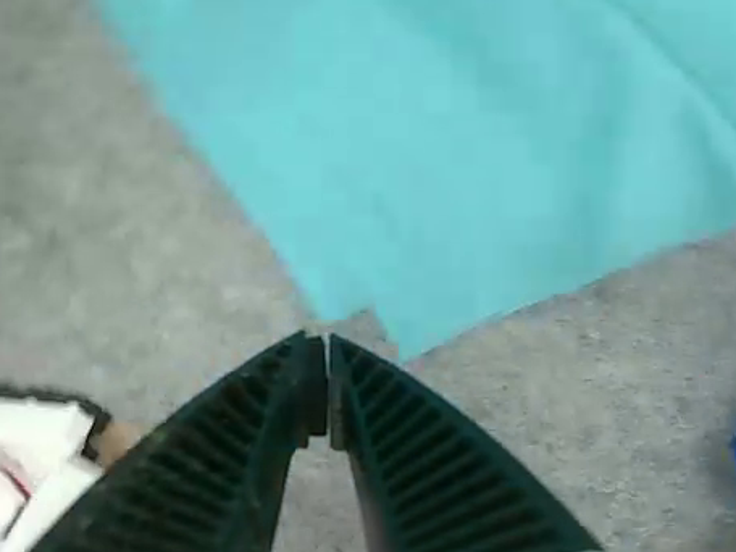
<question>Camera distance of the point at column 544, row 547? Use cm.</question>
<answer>8.6 cm.</answer>
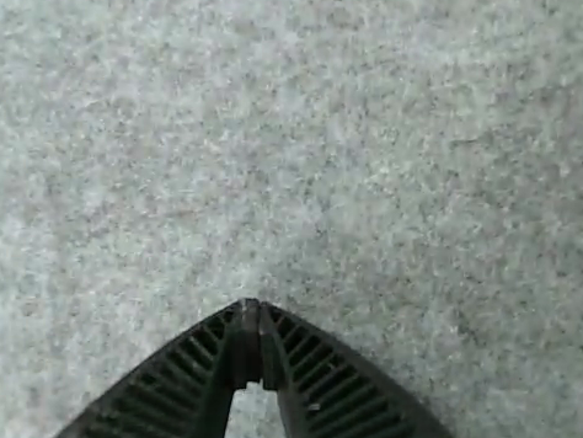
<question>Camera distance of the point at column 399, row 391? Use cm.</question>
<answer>9.3 cm.</answer>
